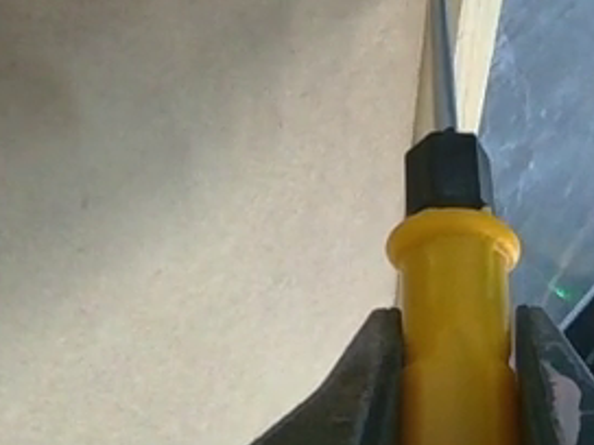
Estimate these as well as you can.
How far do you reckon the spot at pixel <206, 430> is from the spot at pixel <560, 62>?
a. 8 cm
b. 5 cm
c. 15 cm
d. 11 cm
c.
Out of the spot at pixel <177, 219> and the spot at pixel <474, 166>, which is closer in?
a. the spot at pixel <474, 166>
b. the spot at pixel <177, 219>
a.
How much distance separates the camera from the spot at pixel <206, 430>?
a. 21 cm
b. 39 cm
a.
